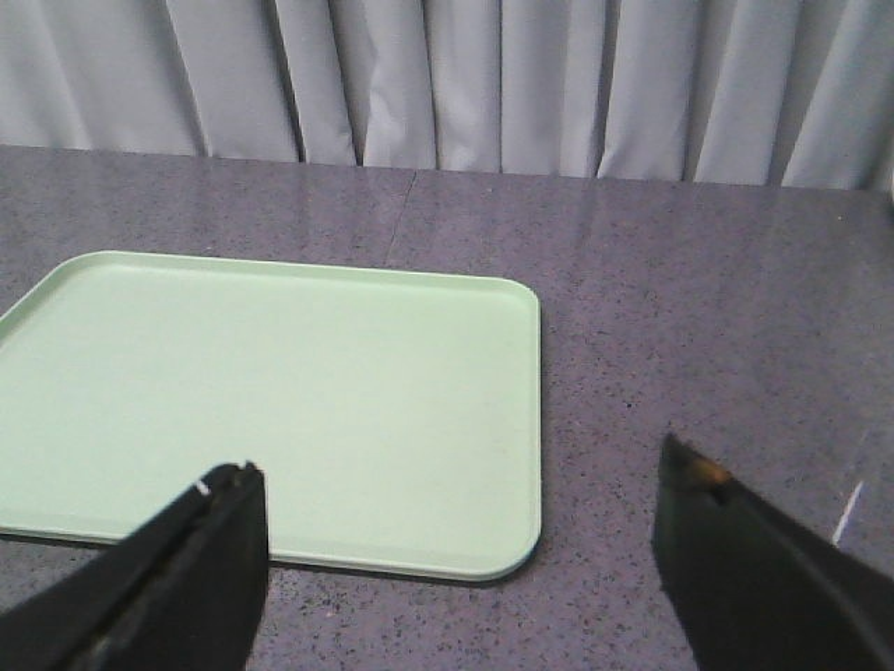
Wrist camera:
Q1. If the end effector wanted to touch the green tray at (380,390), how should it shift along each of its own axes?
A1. 4.5 centimetres left / 12.8 centimetres down / 30.1 centimetres forward

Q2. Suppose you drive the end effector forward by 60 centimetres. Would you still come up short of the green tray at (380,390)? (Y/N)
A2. N

